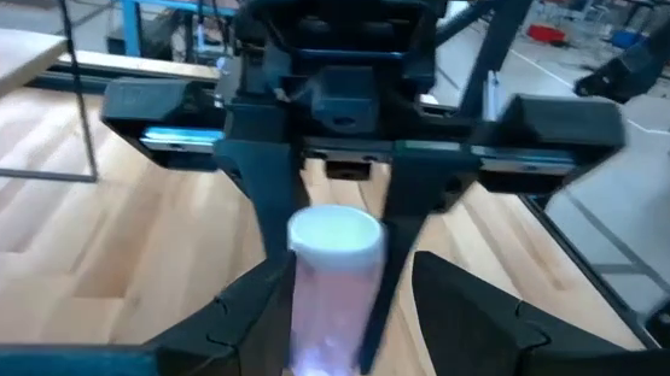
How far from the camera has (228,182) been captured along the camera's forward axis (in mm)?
442

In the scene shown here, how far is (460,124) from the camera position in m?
0.16

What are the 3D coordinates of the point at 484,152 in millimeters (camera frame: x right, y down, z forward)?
(57, -13, 150)

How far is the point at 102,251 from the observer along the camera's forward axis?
0.33 meters

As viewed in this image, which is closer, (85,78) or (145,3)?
(85,78)

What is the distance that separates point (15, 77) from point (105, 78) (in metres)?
0.35

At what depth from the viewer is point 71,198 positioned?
37.5 cm

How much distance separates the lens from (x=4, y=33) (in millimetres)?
308

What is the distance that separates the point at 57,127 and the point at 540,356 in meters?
0.57

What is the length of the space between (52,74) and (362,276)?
641 millimetres

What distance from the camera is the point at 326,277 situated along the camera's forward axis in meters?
0.11

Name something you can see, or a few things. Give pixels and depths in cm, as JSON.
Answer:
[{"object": "small pink bottle", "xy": [328, 307], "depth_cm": 11.8}]

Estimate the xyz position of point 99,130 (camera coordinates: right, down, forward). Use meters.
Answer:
(-0.299, -0.073, 0.488)

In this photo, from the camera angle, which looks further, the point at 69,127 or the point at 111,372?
the point at 69,127

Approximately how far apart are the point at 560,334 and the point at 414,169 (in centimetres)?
8.7

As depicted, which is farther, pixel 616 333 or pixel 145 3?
pixel 145 3

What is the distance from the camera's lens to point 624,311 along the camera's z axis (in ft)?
1.24

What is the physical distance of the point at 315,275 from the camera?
0.370ft
